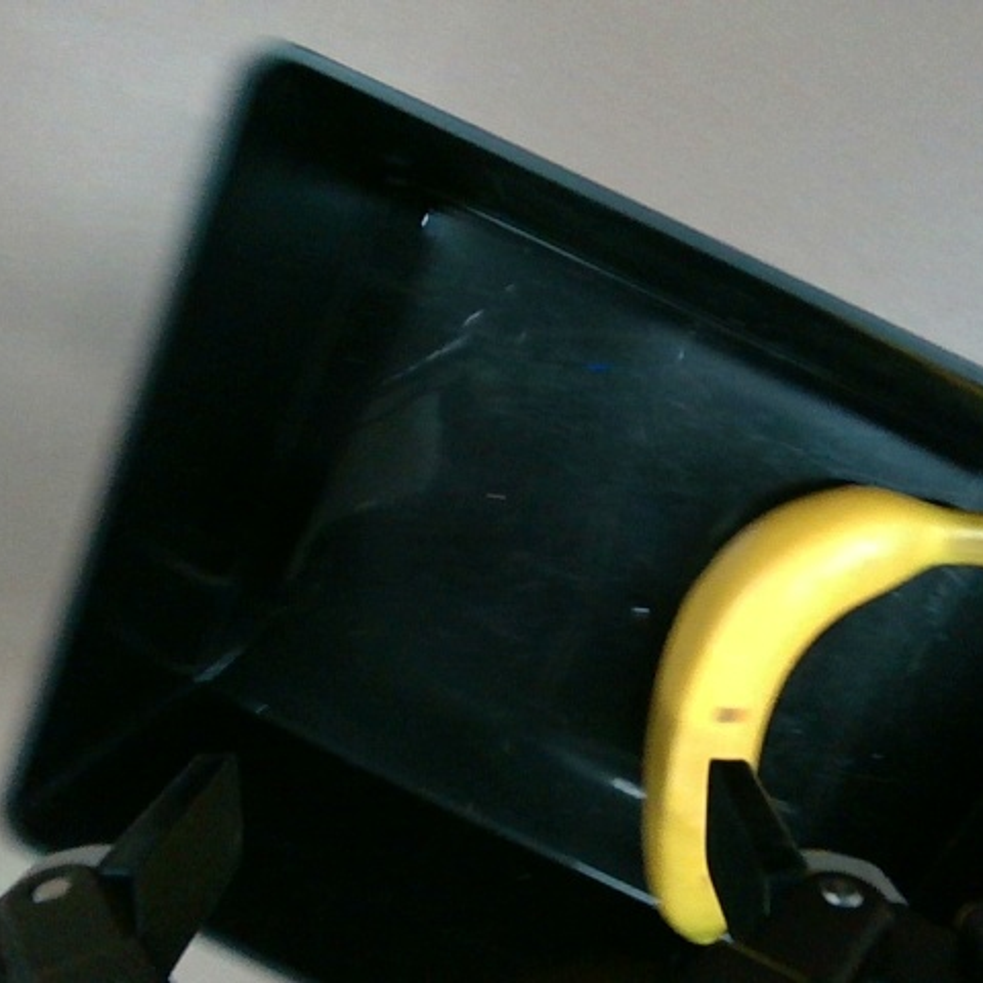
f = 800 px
To point the jaws dead-on at the banana @ <836, 547>, how much should they move horizontally and vertically in the tool frame? Give it in cm.
Right 11.0 centimetres, up 3.9 centimetres.

If the hand keeps moving straight where it points, how far until the fingertips are level with the banana @ <836, 547>? Give it in cm.
About 9.1 centimetres.

